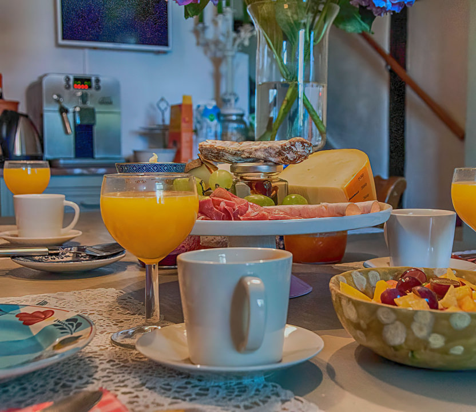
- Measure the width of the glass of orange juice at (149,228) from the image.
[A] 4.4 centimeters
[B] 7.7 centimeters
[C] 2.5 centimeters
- [B] 7.7 centimeters
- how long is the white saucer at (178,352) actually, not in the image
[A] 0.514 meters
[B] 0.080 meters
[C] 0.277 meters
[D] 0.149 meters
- [D] 0.149 meters
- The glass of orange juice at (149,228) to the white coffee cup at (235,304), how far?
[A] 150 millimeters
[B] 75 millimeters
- [A] 150 millimeters
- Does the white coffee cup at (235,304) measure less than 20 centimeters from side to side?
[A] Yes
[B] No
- [A] Yes
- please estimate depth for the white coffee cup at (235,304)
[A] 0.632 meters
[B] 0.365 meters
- [A] 0.632 meters
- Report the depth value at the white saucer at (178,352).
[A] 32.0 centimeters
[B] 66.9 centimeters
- [B] 66.9 centimeters
